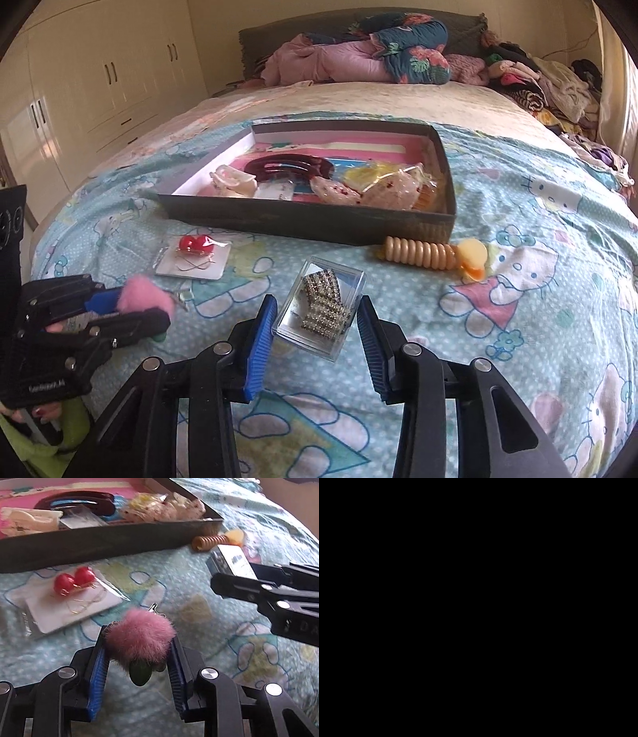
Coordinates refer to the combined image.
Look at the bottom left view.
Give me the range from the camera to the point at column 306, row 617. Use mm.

101 millimeters

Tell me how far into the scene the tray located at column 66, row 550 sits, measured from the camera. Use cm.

17.4 centimeters

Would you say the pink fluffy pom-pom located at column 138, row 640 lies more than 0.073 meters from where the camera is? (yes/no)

yes

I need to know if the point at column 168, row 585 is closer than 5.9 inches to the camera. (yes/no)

no

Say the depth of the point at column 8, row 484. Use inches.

9.8 inches

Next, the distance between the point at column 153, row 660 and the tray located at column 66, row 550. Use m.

0.132 meters

